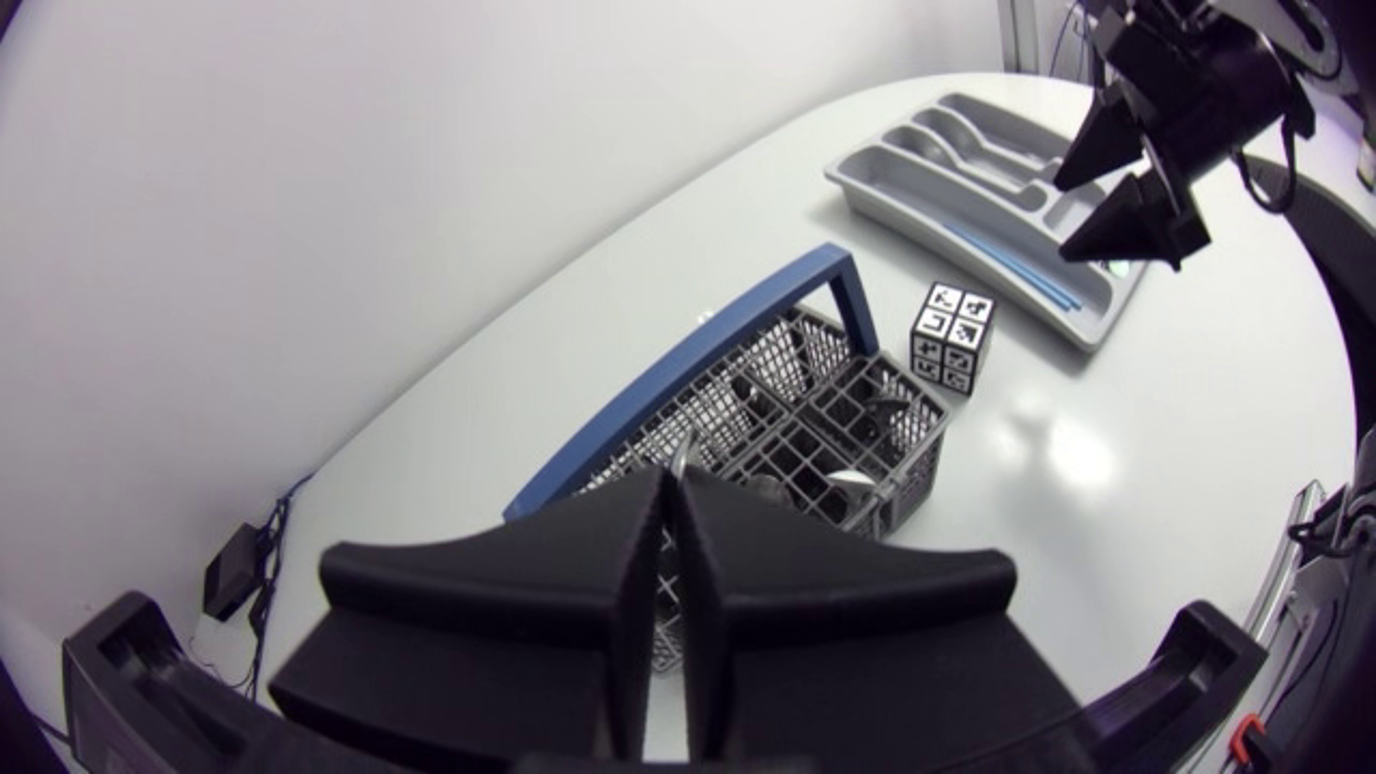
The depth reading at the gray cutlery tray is 18.9 inches.
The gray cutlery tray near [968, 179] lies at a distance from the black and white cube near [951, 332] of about 11.1 inches.
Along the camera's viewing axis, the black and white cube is 13.0 inches out.
